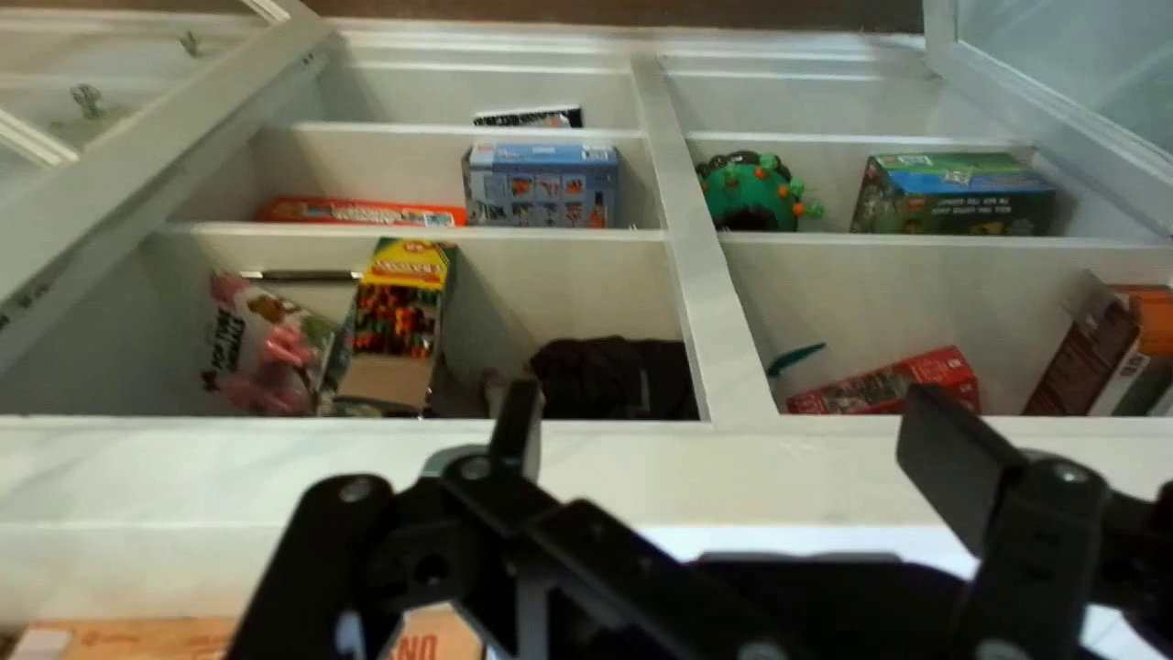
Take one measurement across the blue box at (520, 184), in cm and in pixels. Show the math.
Real span ≈ 19.8 cm
Edge pixels: (464, 183), (616, 186)
Span in the image = √((616 − 464)² + (186 − 183)²) = 152 px
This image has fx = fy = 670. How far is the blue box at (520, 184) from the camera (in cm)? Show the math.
Distance from the camera = focal length × real span ÷ span in the image = 670 × 19.8 ÷ 152 = 87.3 cm
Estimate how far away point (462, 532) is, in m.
0.111
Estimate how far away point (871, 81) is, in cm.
117.1
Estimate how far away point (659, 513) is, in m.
0.337
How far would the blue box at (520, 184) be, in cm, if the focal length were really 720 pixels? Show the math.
Distance from the camera = focal length × real span ÷ span in the image = 720 × 19.8 ÷ 152 = 93.8 cm
